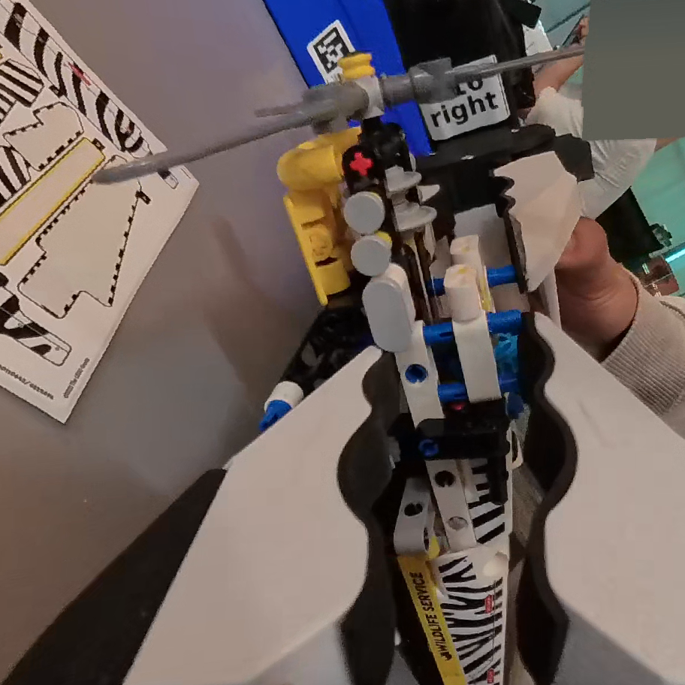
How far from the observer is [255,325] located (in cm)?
25.6

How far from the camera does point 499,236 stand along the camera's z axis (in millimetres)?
249

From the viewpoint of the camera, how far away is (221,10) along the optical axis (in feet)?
1.312

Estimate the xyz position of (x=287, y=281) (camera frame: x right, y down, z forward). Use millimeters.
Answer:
(-21, -26, 296)

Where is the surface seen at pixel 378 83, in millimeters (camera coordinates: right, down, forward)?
(10, -56, 141)

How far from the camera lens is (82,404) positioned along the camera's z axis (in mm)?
172

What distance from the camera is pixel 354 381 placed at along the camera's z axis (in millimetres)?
116

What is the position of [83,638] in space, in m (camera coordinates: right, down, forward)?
(-0.028, 0.034, 0.072)

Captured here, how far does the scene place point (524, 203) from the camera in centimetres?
18.0

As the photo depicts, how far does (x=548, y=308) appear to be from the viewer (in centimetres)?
19.7

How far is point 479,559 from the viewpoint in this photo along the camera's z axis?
0.522 feet

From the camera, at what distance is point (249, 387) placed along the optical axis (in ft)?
0.763
